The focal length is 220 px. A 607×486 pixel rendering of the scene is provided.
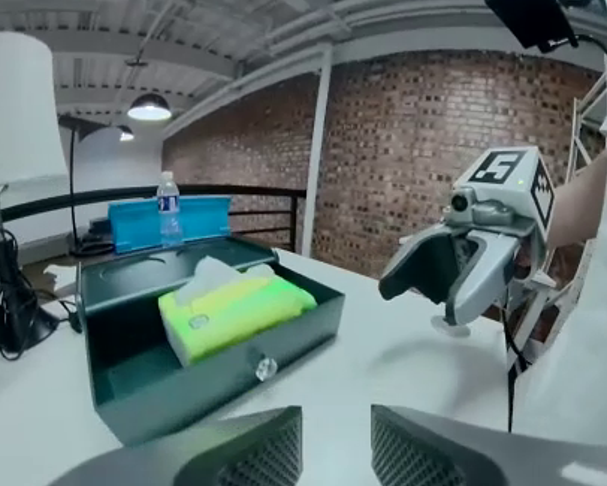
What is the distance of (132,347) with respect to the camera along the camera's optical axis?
0.189 metres

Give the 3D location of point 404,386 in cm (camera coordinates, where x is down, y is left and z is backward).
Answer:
(13.7, -9.7, -17.5)

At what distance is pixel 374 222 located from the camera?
2.094m

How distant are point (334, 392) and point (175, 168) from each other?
20.087 ft

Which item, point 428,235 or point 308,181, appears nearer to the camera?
point 428,235

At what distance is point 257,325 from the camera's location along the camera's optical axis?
0.182 m

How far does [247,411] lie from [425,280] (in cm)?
21.9

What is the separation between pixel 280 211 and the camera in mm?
2487

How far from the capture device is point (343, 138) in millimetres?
2236

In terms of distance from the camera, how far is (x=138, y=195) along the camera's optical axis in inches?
53.70

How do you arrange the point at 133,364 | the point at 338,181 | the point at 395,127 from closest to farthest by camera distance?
the point at 133,364 < the point at 395,127 < the point at 338,181

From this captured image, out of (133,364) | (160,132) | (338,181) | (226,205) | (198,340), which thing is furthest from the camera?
(160,132)

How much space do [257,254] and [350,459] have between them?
0.275 metres

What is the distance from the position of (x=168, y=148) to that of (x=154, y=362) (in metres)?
6.726

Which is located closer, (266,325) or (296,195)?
(266,325)

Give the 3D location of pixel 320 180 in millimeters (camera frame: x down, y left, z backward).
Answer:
(-676, -175, -2451)

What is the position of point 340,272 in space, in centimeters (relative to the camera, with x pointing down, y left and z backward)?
(6.7, -8.3, -51.0)

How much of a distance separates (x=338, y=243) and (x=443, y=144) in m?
1.349

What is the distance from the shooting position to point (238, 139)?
343.7 cm

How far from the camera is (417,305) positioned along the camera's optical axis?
359 mm

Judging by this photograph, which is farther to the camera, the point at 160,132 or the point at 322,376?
the point at 160,132

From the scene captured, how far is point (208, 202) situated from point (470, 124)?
1945 mm

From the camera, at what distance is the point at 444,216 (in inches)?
8.42
